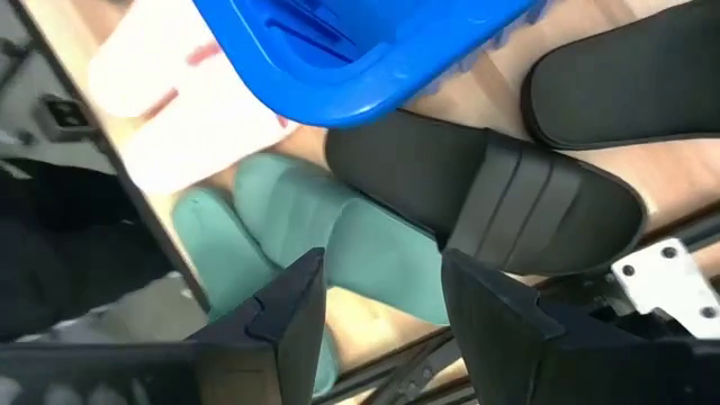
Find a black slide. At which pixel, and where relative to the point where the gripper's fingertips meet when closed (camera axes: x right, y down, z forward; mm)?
(484, 191), offset (83, -25, 163)

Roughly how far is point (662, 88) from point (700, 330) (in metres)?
0.193

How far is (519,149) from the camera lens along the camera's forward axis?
0.276m

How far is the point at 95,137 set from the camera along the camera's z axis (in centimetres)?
44.7

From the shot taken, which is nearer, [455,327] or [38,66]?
[455,327]

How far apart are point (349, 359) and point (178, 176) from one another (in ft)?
0.883

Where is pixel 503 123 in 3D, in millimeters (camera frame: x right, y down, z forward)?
(127, -67, 320)

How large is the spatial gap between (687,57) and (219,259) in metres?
0.426

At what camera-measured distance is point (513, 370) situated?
0.230ft

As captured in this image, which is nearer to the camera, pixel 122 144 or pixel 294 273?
pixel 294 273

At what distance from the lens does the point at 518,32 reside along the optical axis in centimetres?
30.5

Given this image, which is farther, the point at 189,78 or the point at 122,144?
the point at 122,144

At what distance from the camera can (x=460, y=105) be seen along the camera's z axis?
328mm

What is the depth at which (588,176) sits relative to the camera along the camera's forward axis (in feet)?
0.915

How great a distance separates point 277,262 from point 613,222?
29.1 centimetres

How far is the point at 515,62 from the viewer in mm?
309

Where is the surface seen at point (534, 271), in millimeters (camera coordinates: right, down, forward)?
(143, 58, 294)

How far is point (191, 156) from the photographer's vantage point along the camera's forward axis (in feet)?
1.212
